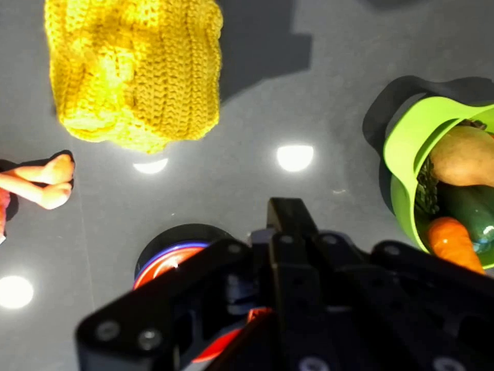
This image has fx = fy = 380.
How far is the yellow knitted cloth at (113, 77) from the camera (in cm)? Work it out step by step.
True size ≈ 16.6 cm
Edge pixels: (50, 77), (219, 77)
Apparent size = 219 − 50 = 169 px
Distance = focal length × true size / apparent size = 380 × 16.6 / 169 = 37.3 cm
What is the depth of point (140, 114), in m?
0.362
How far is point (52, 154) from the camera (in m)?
0.399
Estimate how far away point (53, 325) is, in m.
0.465
